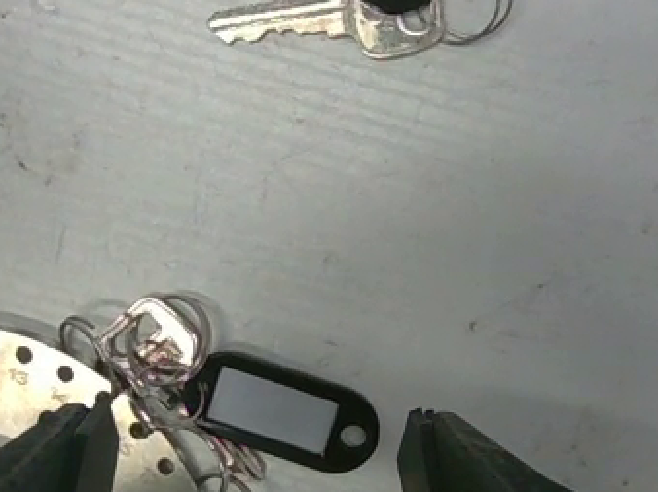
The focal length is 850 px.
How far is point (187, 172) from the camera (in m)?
0.203
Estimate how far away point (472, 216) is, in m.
0.194
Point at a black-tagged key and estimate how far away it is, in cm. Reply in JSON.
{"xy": [263, 405], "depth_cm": 20.7}
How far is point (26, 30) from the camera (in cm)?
20.4
